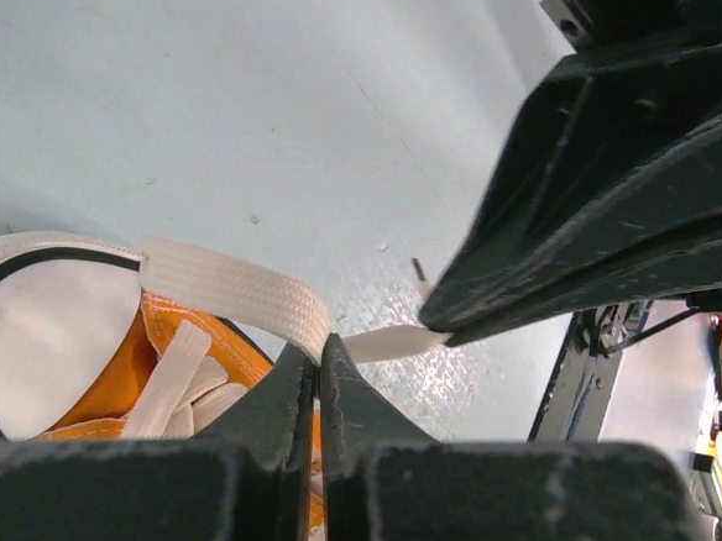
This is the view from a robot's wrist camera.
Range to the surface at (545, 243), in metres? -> 0.133 metres
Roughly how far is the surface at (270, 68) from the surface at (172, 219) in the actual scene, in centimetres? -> 9.5 centimetres
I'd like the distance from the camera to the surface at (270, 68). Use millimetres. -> 262 millimetres
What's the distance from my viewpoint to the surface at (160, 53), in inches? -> 8.6 inches
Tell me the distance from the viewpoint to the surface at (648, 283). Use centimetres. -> 12.7 centimetres
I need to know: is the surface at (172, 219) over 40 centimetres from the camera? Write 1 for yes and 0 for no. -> 0
